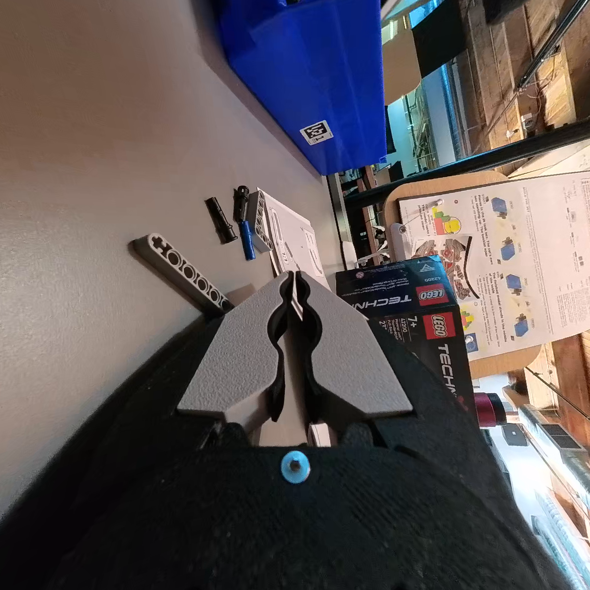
Comparing how far pixel column 545, row 514 and pixel column 40, row 0 are from the camera, the nearer is pixel column 40, row 0.
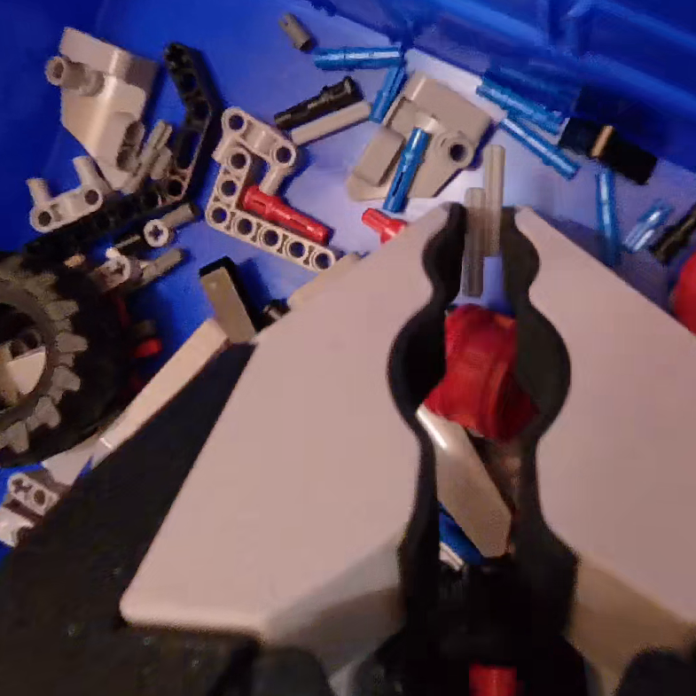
Comparing how far pixel column 367, row 113 and pixel column 381, row 514 are from the camera, the nearer is pixel column 381, row 514.
